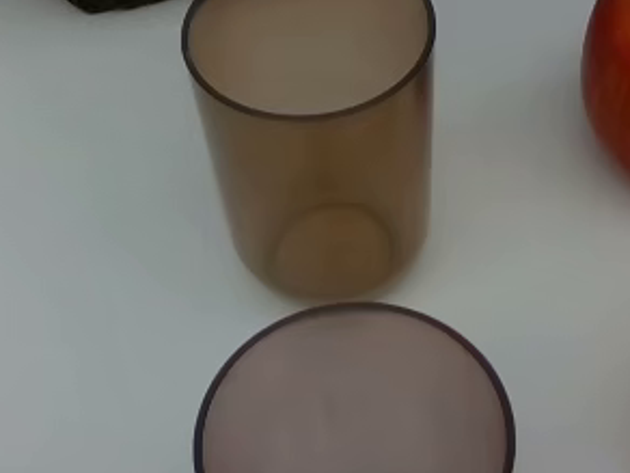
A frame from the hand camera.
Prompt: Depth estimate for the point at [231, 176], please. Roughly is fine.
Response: 389 millimetres.

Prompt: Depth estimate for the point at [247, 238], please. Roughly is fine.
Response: 419 millimetres.

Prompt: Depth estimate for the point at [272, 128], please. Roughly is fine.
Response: 357 millimetres.

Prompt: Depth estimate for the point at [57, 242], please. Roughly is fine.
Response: 451 millimetres.

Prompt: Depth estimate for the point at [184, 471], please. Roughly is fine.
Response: 398 millimetres.

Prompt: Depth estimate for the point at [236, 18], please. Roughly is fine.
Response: 384 millimetres.

